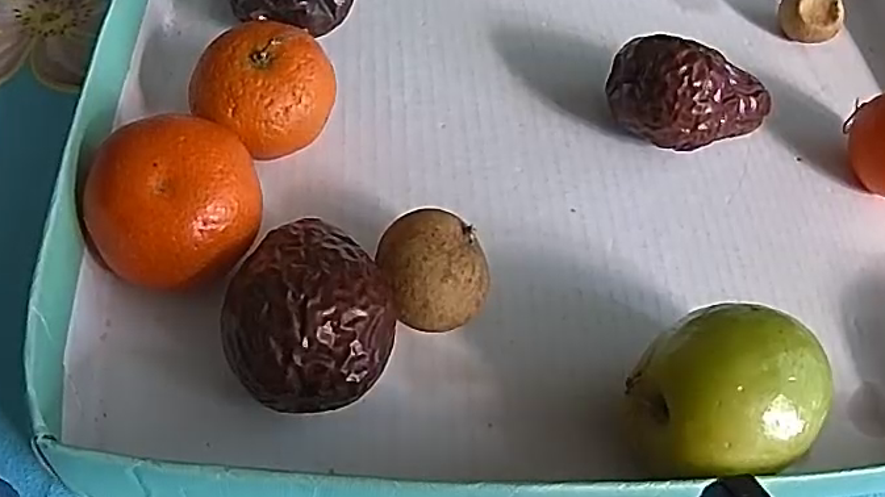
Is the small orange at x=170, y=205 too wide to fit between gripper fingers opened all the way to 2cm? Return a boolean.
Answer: True
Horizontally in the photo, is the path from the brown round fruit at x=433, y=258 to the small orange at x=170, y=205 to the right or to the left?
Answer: left
